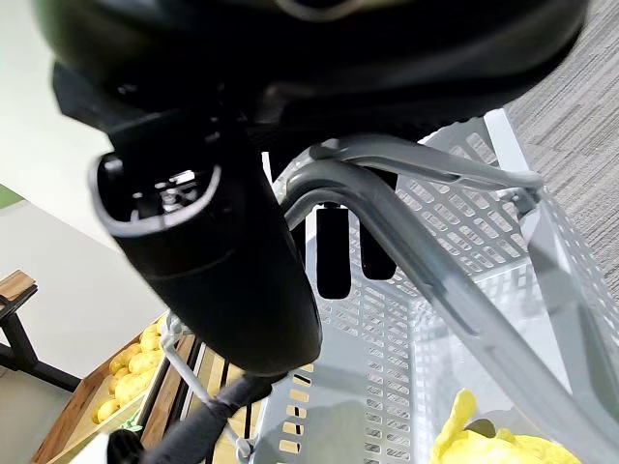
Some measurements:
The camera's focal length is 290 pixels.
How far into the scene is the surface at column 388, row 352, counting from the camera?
37.1 centimetres
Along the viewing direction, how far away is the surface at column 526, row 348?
8.4 centimetres
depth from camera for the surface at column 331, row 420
31.1 centimetres
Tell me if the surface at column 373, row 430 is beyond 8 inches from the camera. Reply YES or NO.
YES
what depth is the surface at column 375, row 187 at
7.9 centimetres
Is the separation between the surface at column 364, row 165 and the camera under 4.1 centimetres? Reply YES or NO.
NO
